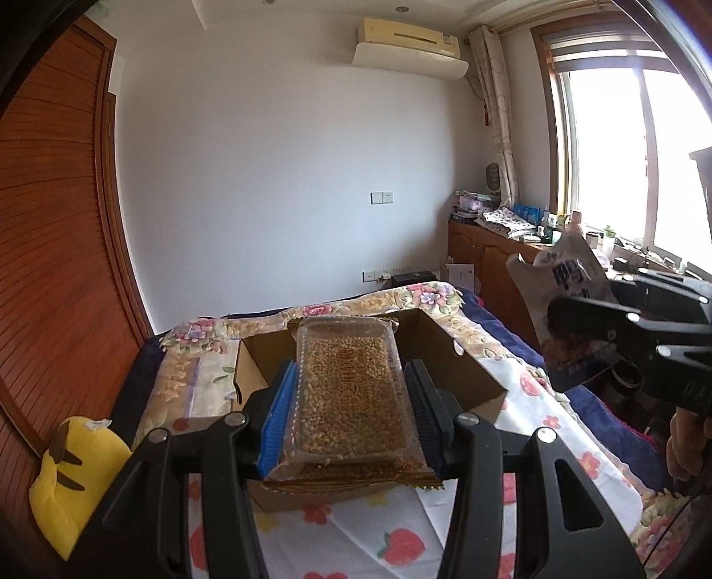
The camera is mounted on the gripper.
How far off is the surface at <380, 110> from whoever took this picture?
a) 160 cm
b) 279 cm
a)
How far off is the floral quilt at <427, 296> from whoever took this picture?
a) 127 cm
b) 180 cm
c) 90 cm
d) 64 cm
a)
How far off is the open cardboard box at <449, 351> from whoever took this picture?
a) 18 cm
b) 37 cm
b)
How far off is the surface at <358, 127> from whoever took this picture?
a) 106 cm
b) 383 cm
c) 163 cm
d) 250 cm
c)
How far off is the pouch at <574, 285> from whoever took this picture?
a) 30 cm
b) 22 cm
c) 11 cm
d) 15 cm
c)
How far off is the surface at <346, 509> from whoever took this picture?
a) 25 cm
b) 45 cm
a)
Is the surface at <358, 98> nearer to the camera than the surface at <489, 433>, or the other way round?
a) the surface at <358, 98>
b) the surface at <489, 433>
b)
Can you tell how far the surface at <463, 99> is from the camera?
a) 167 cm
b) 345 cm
a)
